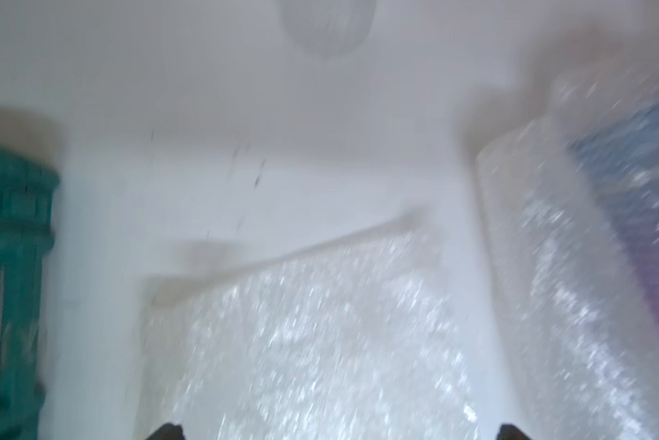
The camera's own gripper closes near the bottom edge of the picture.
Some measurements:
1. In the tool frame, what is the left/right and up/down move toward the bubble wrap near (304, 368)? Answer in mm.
31 left, 118 down
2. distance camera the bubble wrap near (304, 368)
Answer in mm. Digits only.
280
